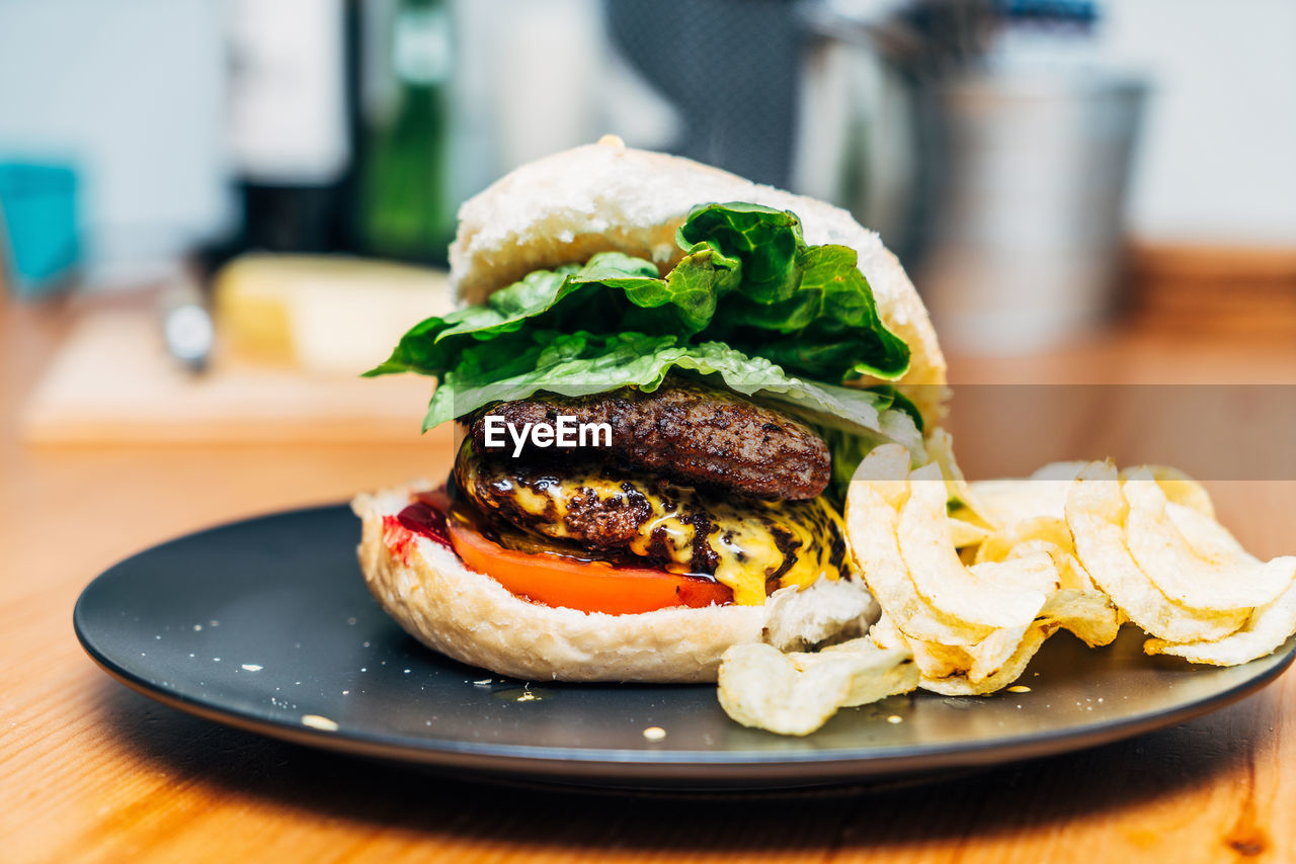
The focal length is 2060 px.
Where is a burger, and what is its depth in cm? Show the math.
Position in the image: (648, 423)
Edge pixels: (440, 651), (840, 210)
Size in pixels = sqrt((840 - 440)**2 + (651 - 210)**2) = 595 px
True size ~ 12.6 cm
Depth = focal length * true size / size in pixels = 2060 * 12.6 / 595 = 43.6 cm
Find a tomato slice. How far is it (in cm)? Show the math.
Position in the image: (583, 579)
Edge pixels: (459, 555), (729, 603)
Size in pixels = sqrt((729 - 459)**2 + (603 - 555)**2) = 274 px
True size ~ 5.6 cm
Depth = focal length * true size / size in pixels = 2060 * 5.6 / 274 = 42.1 cm
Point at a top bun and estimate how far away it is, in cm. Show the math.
Position in the image: (648, 225)
Edge pixels: (473, 197), (916, 294)
Size in pixels = sqrt((916 - 473)**2 + (294 - 197)**2) = 453 px
True size ~ 9.8 cm
Depth = focal length * true size / size in pixels = 2060 * 9.8 / 453 = 44.6 cm
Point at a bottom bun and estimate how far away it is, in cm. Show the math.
Position in the image: (569, 631)
Edge pixels: (371, 588), (857, 635)
Size in pixels = sqrt((857 - 371)**2 + (635 - 588)**2) = 488 px
True size ~ 9.9 cm
Depth = focal length * true size / size in pixels = 2060 * 9.9 / 488 = 41.8 cm
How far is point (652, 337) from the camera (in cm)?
44.5
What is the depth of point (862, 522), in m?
0.410
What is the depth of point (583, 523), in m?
0.426
